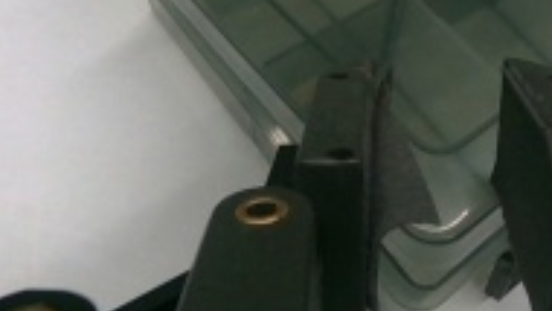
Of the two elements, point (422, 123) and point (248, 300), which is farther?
point (422, 123)

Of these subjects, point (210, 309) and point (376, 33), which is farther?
point (376, 33)

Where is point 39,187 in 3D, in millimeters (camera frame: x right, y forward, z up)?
(-62, 184, -8)

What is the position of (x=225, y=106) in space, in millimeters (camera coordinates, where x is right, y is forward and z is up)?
(-14, 190, 15)

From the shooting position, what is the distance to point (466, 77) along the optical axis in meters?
0.145

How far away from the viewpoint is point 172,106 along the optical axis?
19.4 centimetres

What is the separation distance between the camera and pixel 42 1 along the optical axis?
0.696 feet

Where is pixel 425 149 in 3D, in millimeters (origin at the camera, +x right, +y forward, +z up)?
(31, 127, 1)

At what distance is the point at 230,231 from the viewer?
0.234ft

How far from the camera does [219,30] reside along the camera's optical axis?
14.9 centimetres

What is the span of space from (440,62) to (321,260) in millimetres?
90

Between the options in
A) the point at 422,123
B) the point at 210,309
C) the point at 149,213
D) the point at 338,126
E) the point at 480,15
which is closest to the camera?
the point at 210,309

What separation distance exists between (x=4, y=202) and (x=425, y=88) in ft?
0.378

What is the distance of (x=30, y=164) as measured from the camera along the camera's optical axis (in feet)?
0.614

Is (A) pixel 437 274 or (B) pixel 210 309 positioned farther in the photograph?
(A) pixel 437 274

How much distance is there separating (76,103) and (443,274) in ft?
0.421

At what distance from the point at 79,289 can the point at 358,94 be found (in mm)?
106

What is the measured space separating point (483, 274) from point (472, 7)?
0.286ft

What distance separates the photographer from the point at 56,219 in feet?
0.590

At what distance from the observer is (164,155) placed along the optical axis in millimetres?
187

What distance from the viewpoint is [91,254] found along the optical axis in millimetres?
176

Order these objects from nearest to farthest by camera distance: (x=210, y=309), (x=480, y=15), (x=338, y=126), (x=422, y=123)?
(x=210, y=309), (x=338, y=126), (x=422, y=123), (x=480, y=15)

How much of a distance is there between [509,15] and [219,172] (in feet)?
0.350
